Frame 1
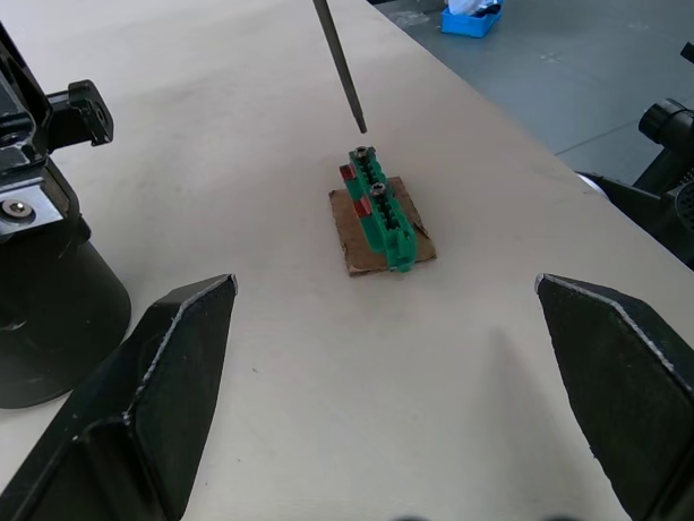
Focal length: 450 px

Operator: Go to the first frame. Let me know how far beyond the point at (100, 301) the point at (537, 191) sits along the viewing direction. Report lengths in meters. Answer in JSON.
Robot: {"estimate_m": 0.032}
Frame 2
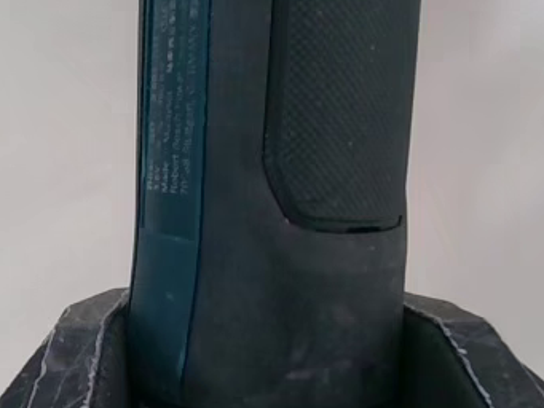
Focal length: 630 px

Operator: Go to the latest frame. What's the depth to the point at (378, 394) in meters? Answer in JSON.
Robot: {"estimate_m": 0.078}
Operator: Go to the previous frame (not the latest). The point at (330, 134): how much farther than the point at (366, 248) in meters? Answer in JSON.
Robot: {"estimate_m": 0.048}
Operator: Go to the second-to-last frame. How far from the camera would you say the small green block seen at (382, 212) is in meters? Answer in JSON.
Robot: {"estimate_m": 0.138}
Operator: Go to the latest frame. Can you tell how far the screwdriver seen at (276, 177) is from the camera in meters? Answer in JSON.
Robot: {"estimate_m": 0.070}
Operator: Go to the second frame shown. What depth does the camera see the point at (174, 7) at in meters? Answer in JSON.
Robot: {"estimate_m": 0.070}
